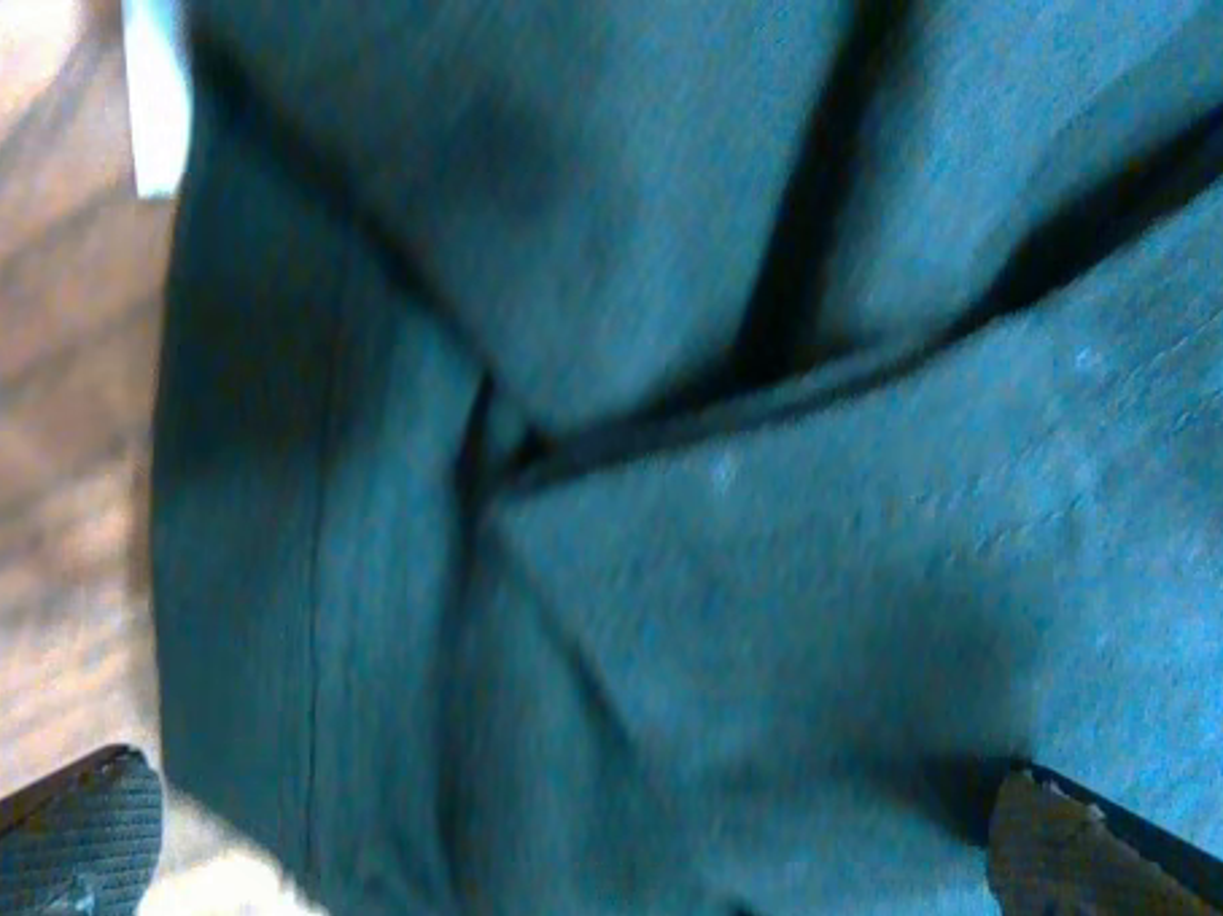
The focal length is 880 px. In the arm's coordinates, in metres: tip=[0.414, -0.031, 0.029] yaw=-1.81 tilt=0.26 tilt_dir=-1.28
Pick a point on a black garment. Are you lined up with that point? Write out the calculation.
Black garment: pixel (736, 480)
Going straight down, the gripper lands at: (542, 701)
Gap right in the image: about 0.023 m
Gap up in the image: about 0.030 m
Image right, in the arm's axes = (cos(yaw), sin(yaw)) = (cos(-1.81), sin(-1.81)) = (-0.237, -0.972)
Image up, in the arm's axes = (-sin(yaw), cos(yaw)) = (0.972, -0.237)
Move = gap right * image right + gap up * image up = 0.023 * (-0.237, -0.972) + 0.030 * (0.972, -0.237) = (0.024, -0.029) m
Target = tip + move = (0.414, -0.031) + (0.024, -0.029) = (0.438, -0.060) m
Length of the move = sqrt(0.024^2 + (-0.029)^2) = 0.038 m
Lined up (within 0.02 m)? 0.038 >= 0.02, so no
